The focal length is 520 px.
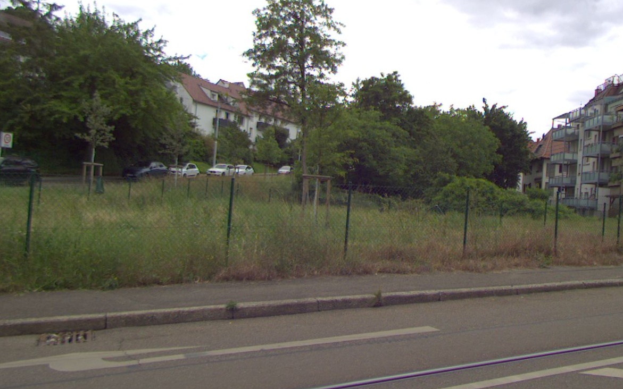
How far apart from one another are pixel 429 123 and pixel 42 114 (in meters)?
40.3

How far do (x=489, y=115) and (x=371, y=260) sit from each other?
6489cm

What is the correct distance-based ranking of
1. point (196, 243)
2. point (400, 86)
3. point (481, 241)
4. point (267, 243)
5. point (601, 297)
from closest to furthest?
point (601, 297) → point (196, 243) → point (267, 243) → point (481, 241) → point (400, 86)

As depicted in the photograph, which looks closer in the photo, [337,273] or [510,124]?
[337,273]

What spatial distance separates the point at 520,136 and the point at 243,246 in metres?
70.2

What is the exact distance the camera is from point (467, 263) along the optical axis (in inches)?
390

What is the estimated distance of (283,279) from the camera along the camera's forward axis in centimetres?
811

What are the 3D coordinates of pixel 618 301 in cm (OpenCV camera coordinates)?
(439, 146, 717)

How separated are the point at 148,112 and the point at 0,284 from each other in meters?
32.9

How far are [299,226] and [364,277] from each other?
196cm

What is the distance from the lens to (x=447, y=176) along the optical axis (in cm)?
4600

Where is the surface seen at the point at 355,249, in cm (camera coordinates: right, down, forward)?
(80, 94, 925)

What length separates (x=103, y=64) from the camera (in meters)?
38.8

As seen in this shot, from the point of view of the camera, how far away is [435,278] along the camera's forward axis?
8448 millimetres

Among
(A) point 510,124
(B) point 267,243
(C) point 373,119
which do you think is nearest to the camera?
(B) point 267,243

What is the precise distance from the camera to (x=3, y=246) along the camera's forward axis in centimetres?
763

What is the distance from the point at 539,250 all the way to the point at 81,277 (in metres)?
8.65

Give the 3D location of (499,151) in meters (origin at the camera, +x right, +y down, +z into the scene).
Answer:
(26.20, -5.72, 71.16)

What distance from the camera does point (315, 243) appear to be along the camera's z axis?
9.39 meters

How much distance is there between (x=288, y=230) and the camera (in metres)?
9.25

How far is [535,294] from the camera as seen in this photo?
305 inches

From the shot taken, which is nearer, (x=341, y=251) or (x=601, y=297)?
(x=601, y=297)

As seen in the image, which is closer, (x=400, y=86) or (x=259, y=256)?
(x=259, y=256)
